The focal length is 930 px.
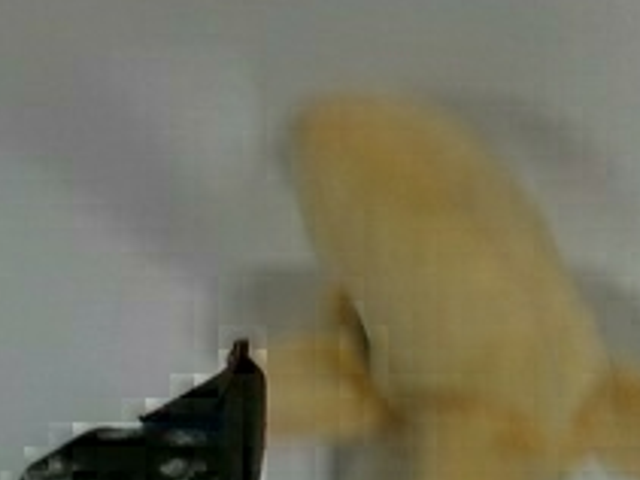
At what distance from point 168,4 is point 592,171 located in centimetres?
9.5

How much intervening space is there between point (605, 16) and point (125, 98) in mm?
101

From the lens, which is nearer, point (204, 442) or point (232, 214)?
point (204, 442)

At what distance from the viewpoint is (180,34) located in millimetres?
194

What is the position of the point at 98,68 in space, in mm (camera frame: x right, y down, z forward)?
(-46, -36, 194)

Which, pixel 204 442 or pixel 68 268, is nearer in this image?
pixel 204 442

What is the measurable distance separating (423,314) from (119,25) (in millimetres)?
86

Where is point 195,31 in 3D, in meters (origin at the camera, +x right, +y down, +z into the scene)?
(-0.026, -0.043, 0.194)

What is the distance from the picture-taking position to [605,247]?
19.5 cm

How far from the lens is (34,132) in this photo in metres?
0.194

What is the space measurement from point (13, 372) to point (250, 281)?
0.169 ft

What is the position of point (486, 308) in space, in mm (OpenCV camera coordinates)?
(32, 13, 181)

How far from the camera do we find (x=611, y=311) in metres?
0.196

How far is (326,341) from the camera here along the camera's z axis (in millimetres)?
195

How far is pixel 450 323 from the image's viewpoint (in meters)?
0.181

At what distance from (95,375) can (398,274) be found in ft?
0.215

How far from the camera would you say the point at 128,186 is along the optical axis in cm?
19.4

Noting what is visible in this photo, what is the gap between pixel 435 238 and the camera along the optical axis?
182mm

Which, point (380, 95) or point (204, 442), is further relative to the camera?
point (380, 95)

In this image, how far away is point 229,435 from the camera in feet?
0.406

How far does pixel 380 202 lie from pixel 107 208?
57mm
